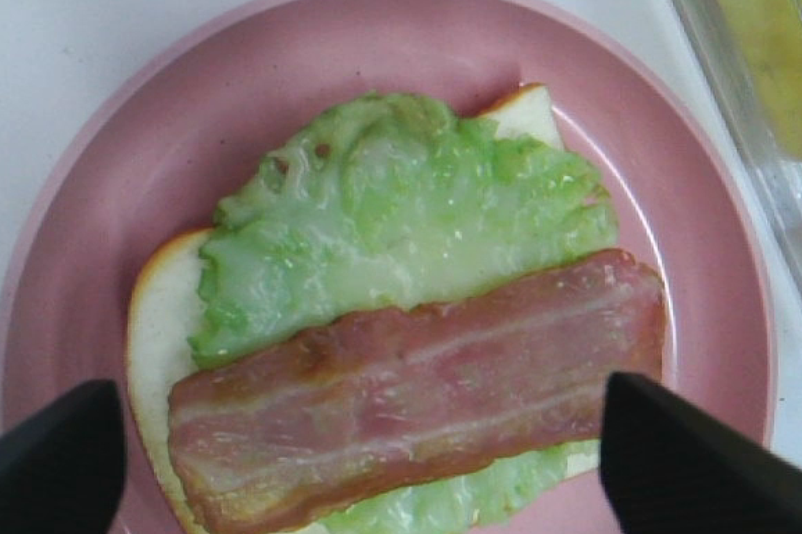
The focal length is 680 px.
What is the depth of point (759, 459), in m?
0.089
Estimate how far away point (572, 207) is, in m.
0.187
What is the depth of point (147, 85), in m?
0.160
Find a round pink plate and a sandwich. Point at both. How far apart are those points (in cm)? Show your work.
Round pink plate: pixel (185, 131), depth ≈ 17.7 cm
Sandwich: pixel (372, 358), depth ≈ 17.1 cm
Difference in the image plane ≈ 7.5 cm
Depth difference = 17.7 - 17.1 = 0.6 cm
Straight-line distance = √(difference in the image plane² + depth difference²) = √(7.5² + 0.6²) = 7.5 cm
